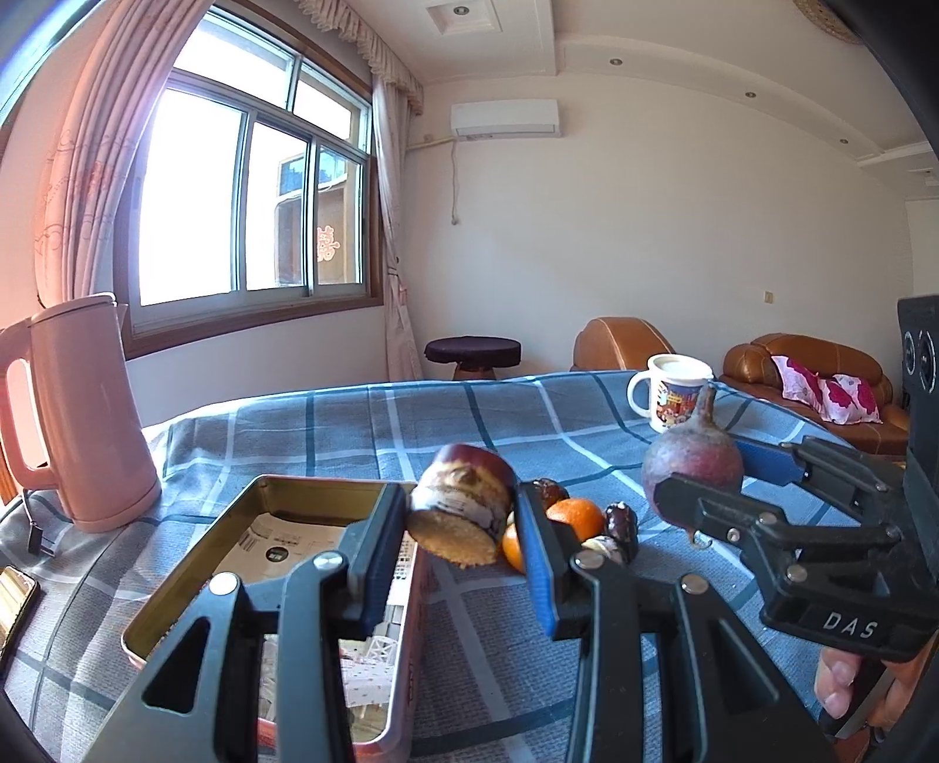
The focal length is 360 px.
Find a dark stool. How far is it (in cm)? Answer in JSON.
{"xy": [474, 356], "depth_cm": 209.5}
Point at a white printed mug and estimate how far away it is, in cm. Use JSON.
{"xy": [676, 377], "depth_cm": 41.0}
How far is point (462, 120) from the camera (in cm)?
201.9
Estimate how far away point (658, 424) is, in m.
0.462
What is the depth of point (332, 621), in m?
0.063
